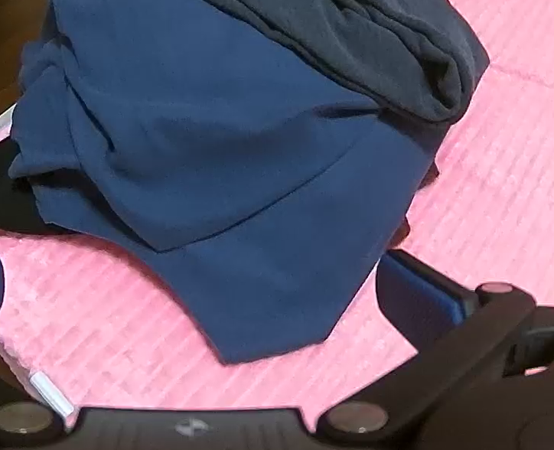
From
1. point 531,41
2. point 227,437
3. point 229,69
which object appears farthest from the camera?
point 531,41

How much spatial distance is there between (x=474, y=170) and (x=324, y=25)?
272 millimetres

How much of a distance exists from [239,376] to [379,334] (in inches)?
5.61

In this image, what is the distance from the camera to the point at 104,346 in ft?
1.727

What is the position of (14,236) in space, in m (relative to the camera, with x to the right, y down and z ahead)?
(-0.274, 0.020, 0.559)

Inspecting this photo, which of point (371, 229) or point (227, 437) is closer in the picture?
point (227, 437)

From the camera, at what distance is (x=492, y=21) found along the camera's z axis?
0.764 metres

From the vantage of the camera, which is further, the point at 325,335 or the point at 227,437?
the point at 325,335

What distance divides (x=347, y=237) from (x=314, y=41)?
0.184 metres

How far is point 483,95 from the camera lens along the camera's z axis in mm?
702

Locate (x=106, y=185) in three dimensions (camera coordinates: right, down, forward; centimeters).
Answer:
(-15.3, -3.4, 49.9)

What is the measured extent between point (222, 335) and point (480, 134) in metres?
0.395

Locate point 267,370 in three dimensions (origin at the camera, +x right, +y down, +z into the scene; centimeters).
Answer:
(-0.6, 14.0, 53.8)

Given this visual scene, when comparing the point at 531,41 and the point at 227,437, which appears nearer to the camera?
the point at 227,437

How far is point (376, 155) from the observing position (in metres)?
0.531

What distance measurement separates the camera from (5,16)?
58.60 inches

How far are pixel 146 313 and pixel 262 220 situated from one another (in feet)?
0.488

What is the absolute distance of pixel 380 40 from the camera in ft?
1.640

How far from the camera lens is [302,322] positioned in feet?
1.771

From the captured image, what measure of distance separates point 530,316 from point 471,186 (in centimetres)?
57.8

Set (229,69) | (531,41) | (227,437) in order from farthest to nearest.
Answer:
(531,41) > (229,69) > (227,437)

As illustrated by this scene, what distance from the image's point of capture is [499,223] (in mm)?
620

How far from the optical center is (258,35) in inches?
20.03
